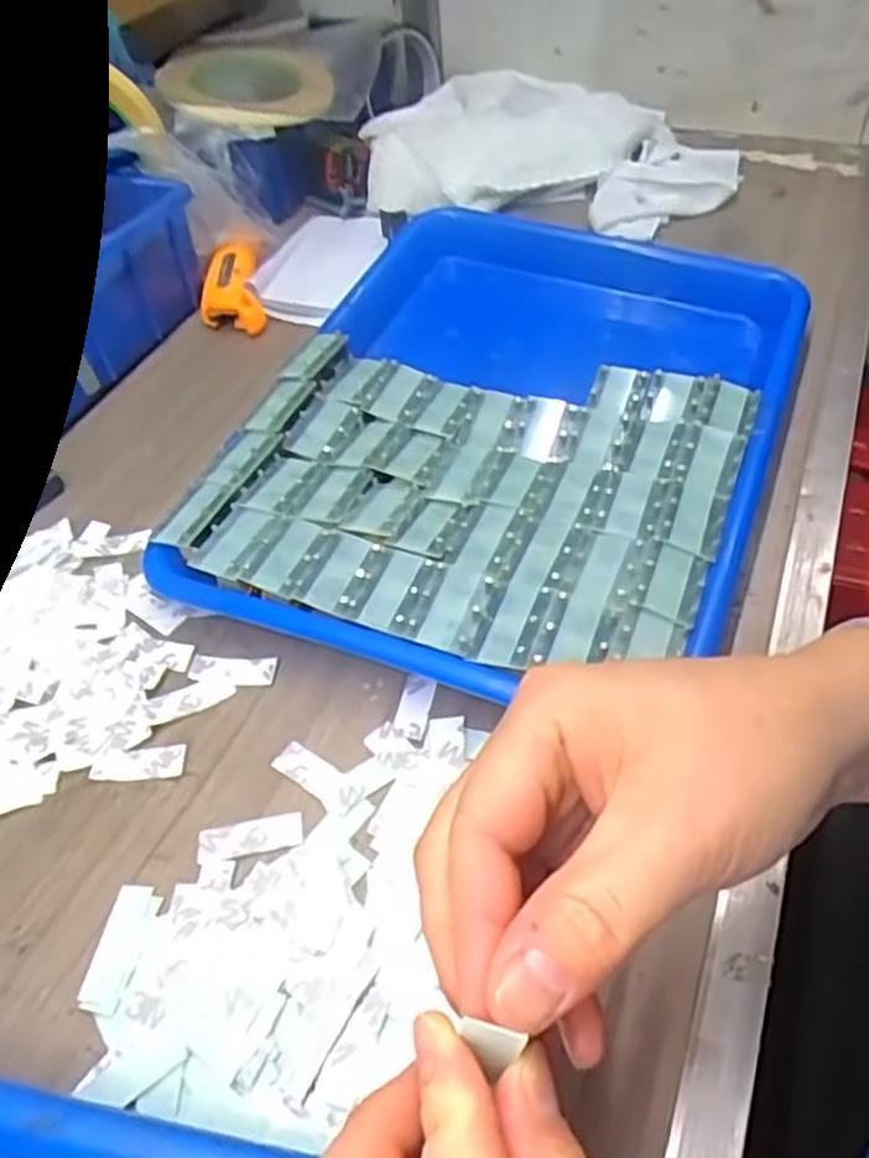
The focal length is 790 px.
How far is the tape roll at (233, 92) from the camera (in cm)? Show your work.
Endpoints: (156, 87), (334, 87)
Actual size ~ 12.6 cm
Apparent size = 334 - 156 = 178 px
Depth = focal length * actual size / apparent size = 790 * 12.6 / 178 = 55.9 cm
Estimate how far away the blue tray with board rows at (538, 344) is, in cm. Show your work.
Endpoints: (146, 573), (809, 294)
Actual size ~ 36.8 cm
Apparent size = sqrt((809 - 146)**2 + (573 - 294)**2) = 719 px
Depth = focal length * actual size / apparent size = 790 * 36.8 / 719 = 40.4 cm
